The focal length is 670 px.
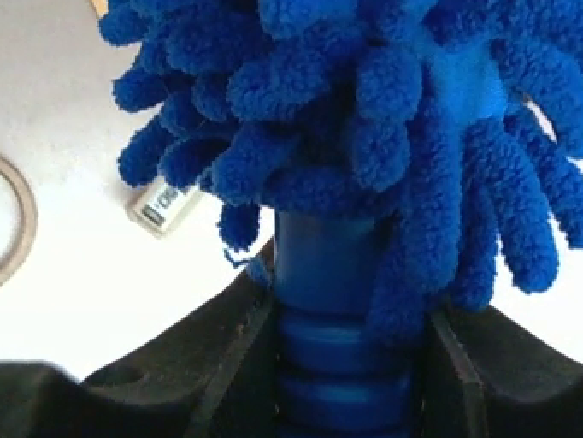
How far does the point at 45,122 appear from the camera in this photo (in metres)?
0.421

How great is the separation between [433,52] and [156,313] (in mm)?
363

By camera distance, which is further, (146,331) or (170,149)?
(146,331)

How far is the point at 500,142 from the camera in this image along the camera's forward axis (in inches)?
3.69

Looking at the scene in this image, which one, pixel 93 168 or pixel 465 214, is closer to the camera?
pixel 465 214

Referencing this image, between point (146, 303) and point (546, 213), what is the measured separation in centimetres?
36.0

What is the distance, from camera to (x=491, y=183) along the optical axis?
0.094m

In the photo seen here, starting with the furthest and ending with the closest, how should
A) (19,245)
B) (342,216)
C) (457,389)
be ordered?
1. (19,245)
2. (342,216)
3. (457,389)

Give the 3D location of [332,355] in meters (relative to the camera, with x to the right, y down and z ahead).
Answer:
(0.006, 0.020, 0.102)

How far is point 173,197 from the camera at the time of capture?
0.398m

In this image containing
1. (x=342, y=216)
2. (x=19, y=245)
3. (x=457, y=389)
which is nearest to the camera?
(x=457, y=389)

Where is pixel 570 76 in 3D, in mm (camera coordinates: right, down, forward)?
(40, -21, 92)

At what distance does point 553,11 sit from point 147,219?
1.103ft

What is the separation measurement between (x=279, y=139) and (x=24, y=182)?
0.353 m

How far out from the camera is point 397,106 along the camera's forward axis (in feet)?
0.278

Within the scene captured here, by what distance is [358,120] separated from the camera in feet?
0.300

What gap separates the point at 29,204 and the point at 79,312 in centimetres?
7.0

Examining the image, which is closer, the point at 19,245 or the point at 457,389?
the point at 457,389

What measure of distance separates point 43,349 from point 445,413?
370 millimetres

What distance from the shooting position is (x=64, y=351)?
0.415 m

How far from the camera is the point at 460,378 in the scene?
7.4cm

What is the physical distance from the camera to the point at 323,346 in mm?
102

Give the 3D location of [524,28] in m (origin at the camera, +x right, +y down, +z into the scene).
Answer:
(0.031, -0.026, 0.087)
